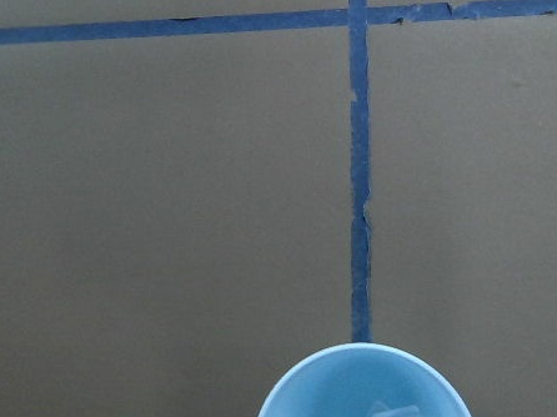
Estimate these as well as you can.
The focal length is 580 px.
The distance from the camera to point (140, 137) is 31.5 cm.
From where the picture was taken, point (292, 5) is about 31.1 cm away.
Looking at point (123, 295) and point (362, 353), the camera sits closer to point (362, 353).
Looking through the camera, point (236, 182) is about 30.2 cm away.
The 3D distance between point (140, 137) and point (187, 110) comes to 2.9 cm.
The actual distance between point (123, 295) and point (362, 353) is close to 14.7 cm.
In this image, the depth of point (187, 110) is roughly 31.2 cm.
